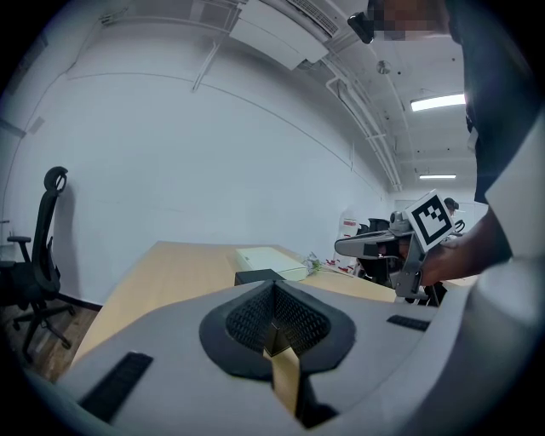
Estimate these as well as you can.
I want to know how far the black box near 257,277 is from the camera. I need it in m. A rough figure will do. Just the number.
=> 0.34
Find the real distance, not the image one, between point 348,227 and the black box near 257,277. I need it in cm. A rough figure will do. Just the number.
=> 189
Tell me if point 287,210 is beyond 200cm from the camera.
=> No.
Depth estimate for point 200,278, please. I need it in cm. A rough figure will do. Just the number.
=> 41
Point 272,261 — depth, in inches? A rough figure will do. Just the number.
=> 22
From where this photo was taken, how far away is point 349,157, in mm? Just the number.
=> 2051
